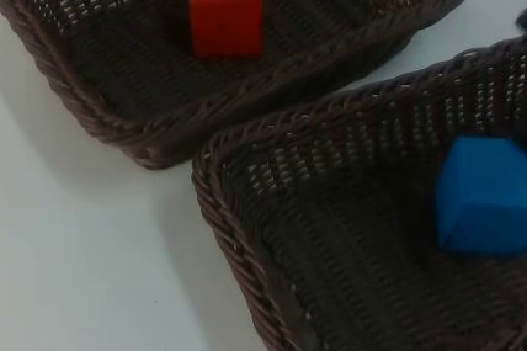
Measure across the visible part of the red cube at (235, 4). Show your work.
Real span ~ 4.8 cm
Endpoints: (189, 5), (261, 4)
Span in the image = sqrt((261 - 189)**2 + (5 - 4)**2) = 72 px
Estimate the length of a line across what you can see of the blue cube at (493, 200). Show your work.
Real span ~ 6.9 cm
Endpoints: (490, 253), (497, 138)
Span in the image = sqrt((497 - 490)**2 + (253 - 138)**2) = 115 px
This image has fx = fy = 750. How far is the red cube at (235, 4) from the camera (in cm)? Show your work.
Depth = focal length * real span / span in the image = 750 * 4.8 / 72 = 50.0 cm
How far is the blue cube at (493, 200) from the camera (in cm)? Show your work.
Depth = focal length * real span / span in the image = 750 * 6.9 / 115 = 45.0 cm
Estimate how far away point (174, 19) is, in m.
0.571
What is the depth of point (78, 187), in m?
0.507
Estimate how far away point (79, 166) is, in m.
0.517
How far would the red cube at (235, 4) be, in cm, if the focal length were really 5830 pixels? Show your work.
Depth = focal length * real span / span in the image = 5830 * 4.8 / 72 = 388.7 cm
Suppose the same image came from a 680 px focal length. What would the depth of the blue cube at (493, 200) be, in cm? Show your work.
Depth = focal length * real span / span in the image = 680 * 6.9 / 115 = 40.8 cm
